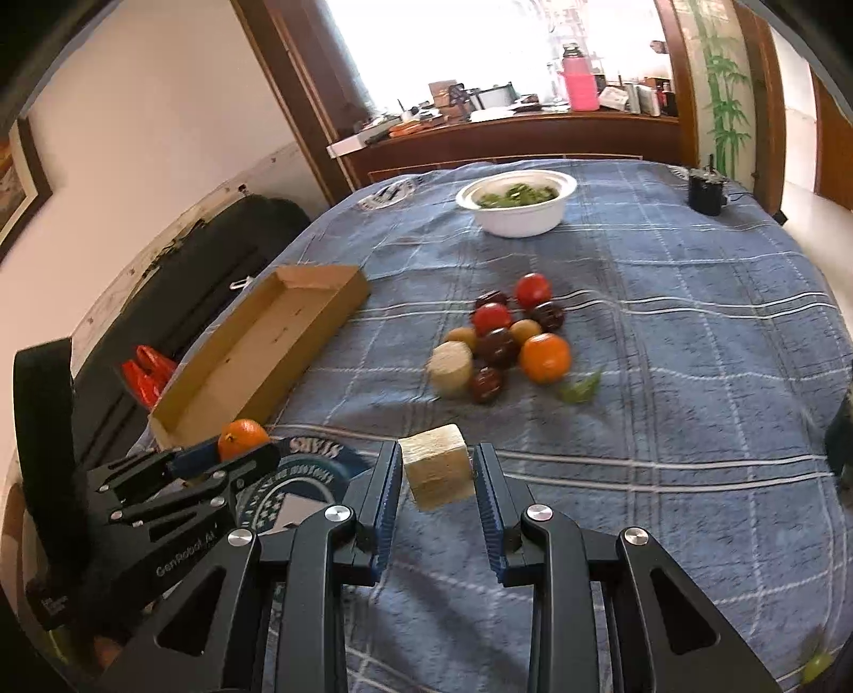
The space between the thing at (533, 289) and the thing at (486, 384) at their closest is 70 millimeters.
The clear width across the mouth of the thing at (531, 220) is 132 millimeters.
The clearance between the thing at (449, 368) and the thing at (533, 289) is 69 millimeters.
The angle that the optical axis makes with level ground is 41 deg.
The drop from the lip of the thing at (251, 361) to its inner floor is 33 millimeters.
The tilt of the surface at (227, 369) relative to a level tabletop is 1 deg.
